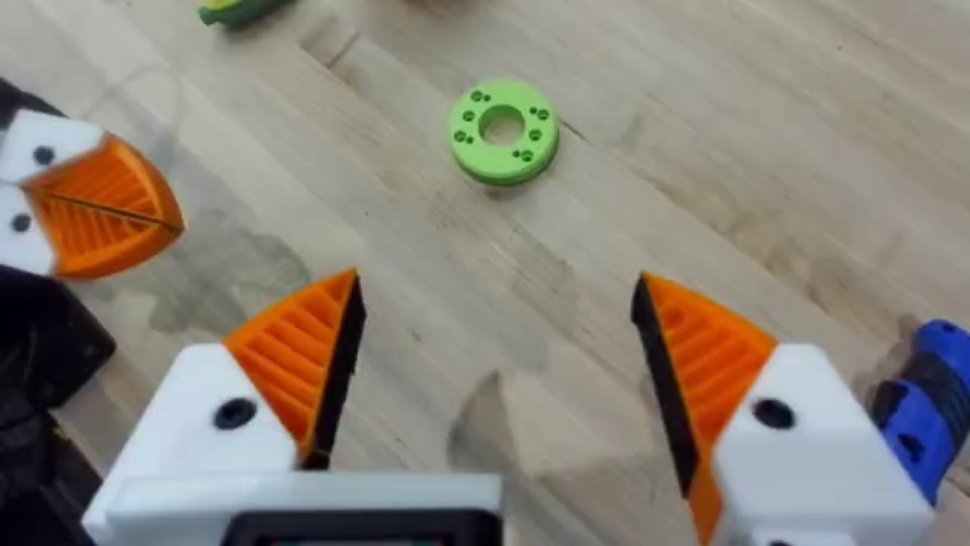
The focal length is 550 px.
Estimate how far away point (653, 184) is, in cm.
44.0
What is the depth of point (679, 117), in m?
0.454
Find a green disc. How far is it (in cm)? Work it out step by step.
Location: (503, 166)
Opposite edges: (449, 133), (558, 133)
Apparent size = 558 - 449 = 109 px
Real size ≈ 8.8 cm
Distance from the camera = focal length × real size / apparent size = 550 × 8.8 / 109 = 44.4 cm
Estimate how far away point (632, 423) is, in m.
0.393
